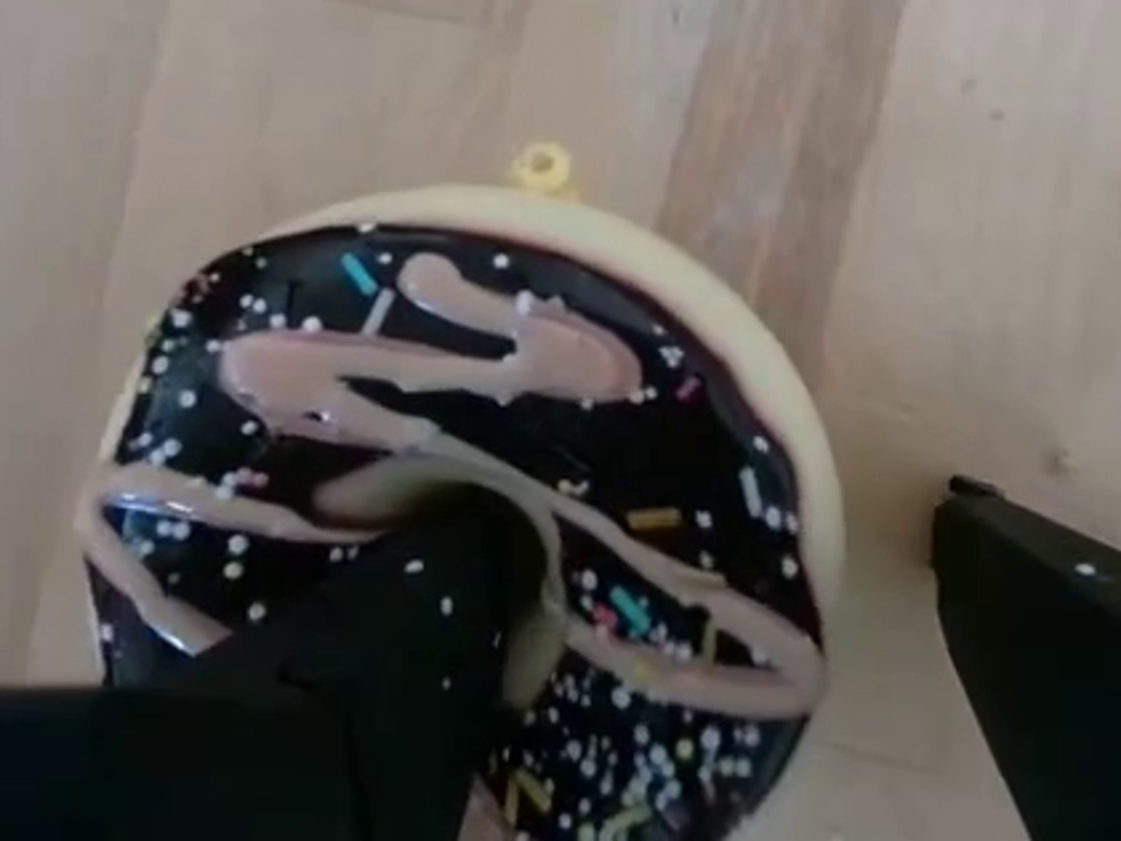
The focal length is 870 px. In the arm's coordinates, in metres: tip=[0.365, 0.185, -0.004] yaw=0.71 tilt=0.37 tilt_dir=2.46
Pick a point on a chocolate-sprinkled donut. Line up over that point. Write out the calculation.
Chocolate-sprinkled donut: at (677, 491)
Spot straight below the gripper: (722, 511)
Gap right in the picture ≈ -0.005 m
Gap up in the picture ≈ 0.007 m
Picture right, in the arm's axes = (cos(yaw), sin(yaw)) = (cos(0.71), sin(0.71)) = (0.758, 0.652)
Picture up, in the arm's axes = (-sin(yaw), cos(yaw)) = (-0.652, 0.758)
Move = gap right × picture right + gap up × picture up = -0.005 × (0.758, 0.652) + 0.007 × (-0.652, 0.758) = (-0.008, 0.002) m
Target = tip + move = (0.365, 0.185) + (-0.008, 0.002) = (0.357, 0.187) m
Length of the move = √((-0.008)² + 0.002²) = 0.008 m
Lined up before moving (within 0.02 m)? 0.008 < 0.02, so yes
